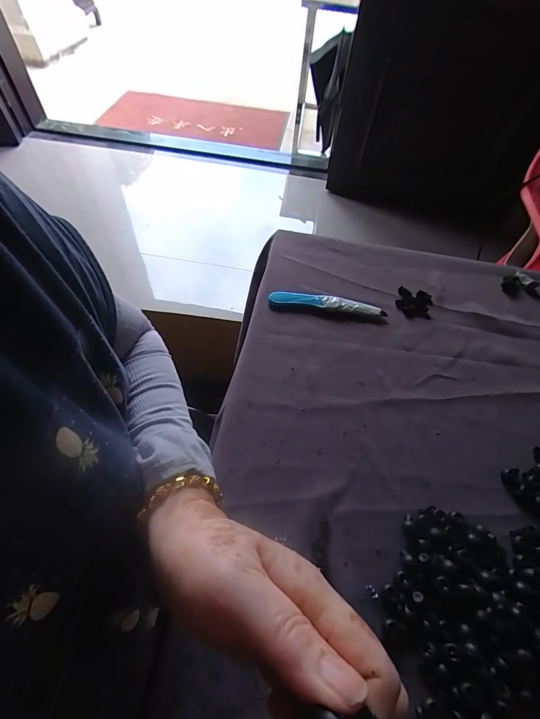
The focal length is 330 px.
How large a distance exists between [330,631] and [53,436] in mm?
143

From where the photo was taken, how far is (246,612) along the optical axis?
0.127 meters

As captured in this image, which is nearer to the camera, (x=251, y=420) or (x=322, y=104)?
(x=251, y=420)

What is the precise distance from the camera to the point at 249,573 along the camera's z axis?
0.137 m

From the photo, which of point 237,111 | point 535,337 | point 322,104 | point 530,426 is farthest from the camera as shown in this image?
point 237,111

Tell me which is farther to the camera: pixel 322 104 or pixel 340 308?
pixel 322 104

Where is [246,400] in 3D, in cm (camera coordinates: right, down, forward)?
(-2.8, 4.8, 39.6)

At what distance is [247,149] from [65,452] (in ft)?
5.966

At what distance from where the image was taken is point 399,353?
1.447ft

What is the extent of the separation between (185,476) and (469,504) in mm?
301

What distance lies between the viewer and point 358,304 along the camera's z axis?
47.4 cm

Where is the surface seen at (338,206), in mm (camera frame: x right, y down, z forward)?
(325, -728, 1590)

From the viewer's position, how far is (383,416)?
0.391m

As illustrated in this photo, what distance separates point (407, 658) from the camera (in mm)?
272

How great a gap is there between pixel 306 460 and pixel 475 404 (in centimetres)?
22.1

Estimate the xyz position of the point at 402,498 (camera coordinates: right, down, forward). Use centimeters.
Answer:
(13.6, 14.3, 34.3)

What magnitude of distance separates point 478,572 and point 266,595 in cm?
25.8

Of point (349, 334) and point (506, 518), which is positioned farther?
point (349, 334)

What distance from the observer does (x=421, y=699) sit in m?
0.256

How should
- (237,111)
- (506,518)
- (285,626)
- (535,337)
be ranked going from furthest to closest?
(237,111)
(535,337)
(506,518)
(285,626)

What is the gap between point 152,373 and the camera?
271 millimetres

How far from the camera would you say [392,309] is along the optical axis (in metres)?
0.484

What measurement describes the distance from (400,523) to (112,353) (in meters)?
0.299
